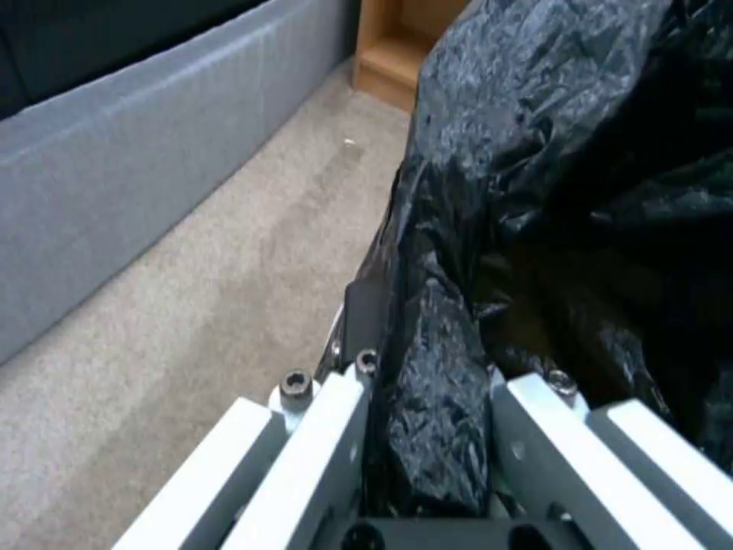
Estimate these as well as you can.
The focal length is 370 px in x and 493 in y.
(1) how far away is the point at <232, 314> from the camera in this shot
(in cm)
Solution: Approximately 51.0 cm
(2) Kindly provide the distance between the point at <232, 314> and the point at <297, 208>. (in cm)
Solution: Approximately 20.3 cm
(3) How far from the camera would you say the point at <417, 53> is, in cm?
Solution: Approximately 99.4 cm
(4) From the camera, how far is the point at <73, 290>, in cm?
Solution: Approximately 45.5 cm
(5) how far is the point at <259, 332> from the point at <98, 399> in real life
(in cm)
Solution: Approximately 18.7 cm
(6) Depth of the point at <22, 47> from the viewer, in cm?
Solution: Approximately 35.6 cm
